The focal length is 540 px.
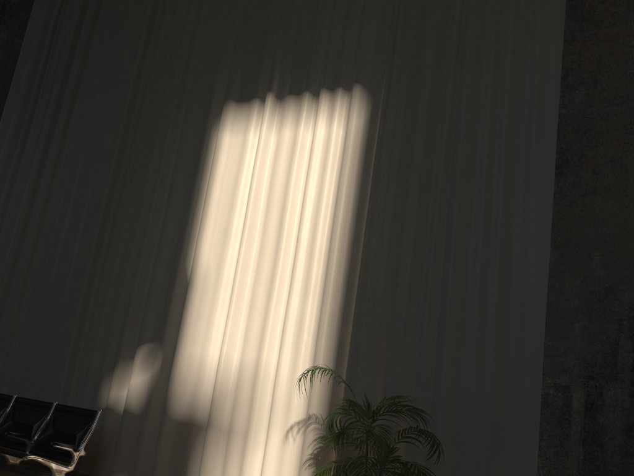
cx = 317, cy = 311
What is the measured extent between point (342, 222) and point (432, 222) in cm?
89

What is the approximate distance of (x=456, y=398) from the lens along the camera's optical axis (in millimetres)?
4487

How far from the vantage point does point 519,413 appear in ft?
14.1

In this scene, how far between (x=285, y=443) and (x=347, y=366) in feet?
3.05

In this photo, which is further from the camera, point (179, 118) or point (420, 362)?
point (179, 118)

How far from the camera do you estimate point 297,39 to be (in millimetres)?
6076

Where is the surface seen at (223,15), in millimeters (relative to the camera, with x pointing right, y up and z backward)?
(-1156, 3641, -6703)

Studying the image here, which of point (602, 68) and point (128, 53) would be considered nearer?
point (602, 68)

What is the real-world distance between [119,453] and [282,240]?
111 inches

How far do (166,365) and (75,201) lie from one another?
274 centimetres

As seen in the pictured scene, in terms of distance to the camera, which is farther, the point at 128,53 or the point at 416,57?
the point at 128,53

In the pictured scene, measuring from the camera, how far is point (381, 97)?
18.0ft

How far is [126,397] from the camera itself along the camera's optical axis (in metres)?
5.87

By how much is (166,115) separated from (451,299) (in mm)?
4297

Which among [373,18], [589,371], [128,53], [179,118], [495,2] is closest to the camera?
[589,371]

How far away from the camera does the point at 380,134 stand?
208 inches

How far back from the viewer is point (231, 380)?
5455 mm

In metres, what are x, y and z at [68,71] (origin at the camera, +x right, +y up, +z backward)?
(-3.54, 3.42, -7.76)

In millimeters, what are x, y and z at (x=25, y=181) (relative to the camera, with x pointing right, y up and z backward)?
(-4060, 1806, -7583)

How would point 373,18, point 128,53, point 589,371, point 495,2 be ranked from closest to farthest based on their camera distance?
point 589,371 → point 495,2 → point 373,18 → point 128,53

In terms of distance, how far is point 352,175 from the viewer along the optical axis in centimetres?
540

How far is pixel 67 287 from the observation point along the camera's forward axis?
6.70 meters

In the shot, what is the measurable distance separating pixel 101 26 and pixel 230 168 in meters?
3.53
